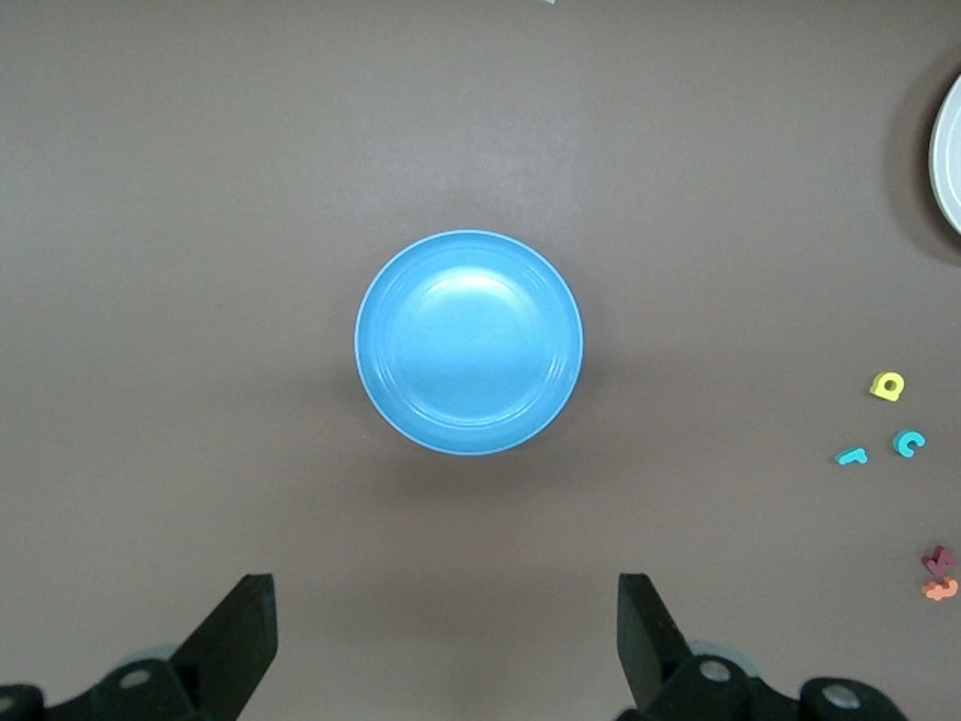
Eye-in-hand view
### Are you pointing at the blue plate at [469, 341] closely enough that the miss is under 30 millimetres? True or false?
False.

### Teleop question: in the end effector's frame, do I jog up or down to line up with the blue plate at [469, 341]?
Up.

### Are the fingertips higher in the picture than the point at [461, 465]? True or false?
False.

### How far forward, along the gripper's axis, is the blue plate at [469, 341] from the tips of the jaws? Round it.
36 centimetres.

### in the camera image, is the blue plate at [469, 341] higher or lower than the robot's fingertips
Higher.

